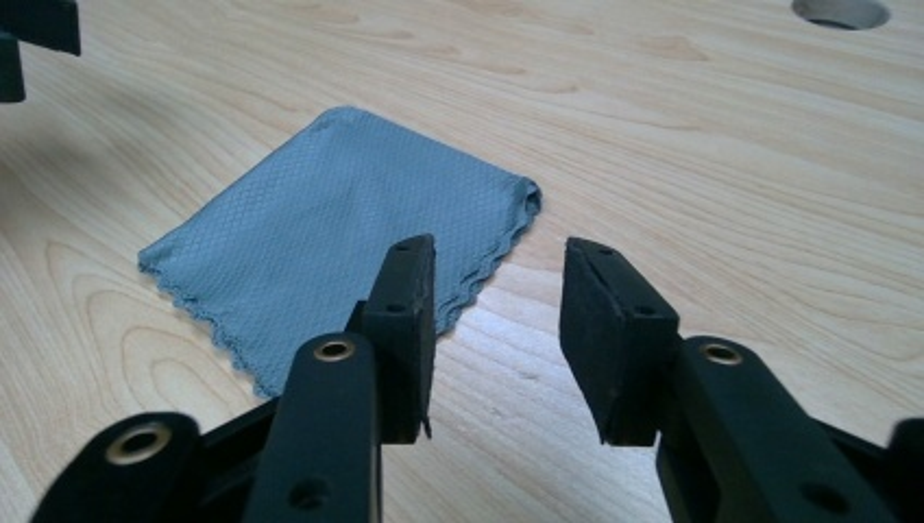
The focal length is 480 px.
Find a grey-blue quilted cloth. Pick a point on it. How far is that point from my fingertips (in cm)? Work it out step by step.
Where the fingertips would meet: pixel (498, 288), depth ≈ 11.2 cm
Grey-blue quilted cloth: pixel (266, 264), depth ≈ 19.0 cm
Forward = object depth - fingertip depth = 19.0 - 11.2 = 7.8 cm
Right of the fingertips ≈ -8.7 cm
Down from the fingertips ≈ -0.5 cm
Total distance = sqrt(forward^2 + right^2 + down^2) = sqrt(7.8^2 + (-8.7)^2 + (-0.5)^2) = 11.7 cm
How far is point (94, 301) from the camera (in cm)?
18.8
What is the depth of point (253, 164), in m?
0.23
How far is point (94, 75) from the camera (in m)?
0.31
